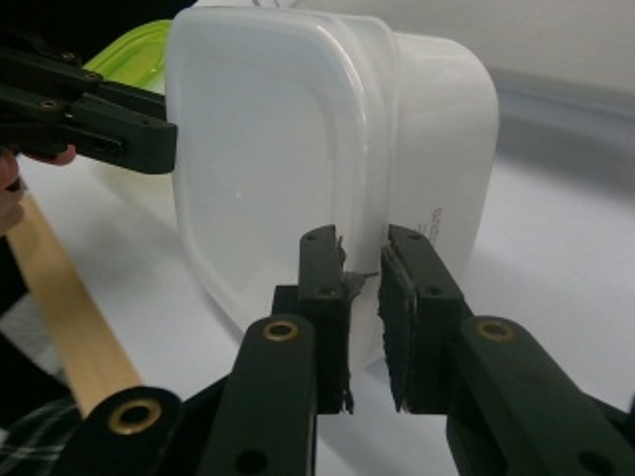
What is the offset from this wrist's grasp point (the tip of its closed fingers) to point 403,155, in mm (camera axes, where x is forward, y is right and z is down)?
(1, 12, -28)

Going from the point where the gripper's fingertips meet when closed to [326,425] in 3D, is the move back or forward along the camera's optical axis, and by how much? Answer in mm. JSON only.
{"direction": "forward", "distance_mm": 63}

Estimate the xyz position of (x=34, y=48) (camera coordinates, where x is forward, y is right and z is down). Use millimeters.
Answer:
(201, -132, -89)

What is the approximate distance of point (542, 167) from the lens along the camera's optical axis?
20.0cm

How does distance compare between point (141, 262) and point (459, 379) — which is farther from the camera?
point (141, 262)

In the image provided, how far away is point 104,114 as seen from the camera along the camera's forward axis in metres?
0.172

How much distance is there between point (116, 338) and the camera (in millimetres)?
247

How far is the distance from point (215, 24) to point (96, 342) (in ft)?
0.649

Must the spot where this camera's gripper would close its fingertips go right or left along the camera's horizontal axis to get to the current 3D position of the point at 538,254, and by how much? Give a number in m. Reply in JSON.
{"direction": "right", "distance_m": 0.082}

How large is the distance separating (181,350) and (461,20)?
0.248 meters

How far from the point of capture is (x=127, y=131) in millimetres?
172

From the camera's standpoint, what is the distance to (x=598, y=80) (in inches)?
7.68

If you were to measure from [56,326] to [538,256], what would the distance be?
28.6 cm

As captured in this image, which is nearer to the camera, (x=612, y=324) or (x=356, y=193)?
(x=356, y=193)

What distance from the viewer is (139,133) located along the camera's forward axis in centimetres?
17.3

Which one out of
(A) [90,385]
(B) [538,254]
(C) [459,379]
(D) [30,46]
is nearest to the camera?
(C) [459,379]

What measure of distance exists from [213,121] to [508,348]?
0.466 ft

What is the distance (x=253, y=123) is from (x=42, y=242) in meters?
0.275

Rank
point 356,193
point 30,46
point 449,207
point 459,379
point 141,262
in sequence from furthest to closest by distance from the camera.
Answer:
point 141,262, point 30,46, point 449,207, point 356,193, point 459,379

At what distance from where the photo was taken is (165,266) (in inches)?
10.39

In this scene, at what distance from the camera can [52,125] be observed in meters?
0.169

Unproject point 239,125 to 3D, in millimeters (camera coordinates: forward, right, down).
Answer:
(161, -29, -42)

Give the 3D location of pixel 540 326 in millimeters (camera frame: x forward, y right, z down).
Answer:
(164, 86, 34)

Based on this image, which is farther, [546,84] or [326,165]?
[546,84]

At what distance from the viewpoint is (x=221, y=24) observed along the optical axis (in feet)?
0.476

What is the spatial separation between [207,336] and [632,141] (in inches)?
8.70

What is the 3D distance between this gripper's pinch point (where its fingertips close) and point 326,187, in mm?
23
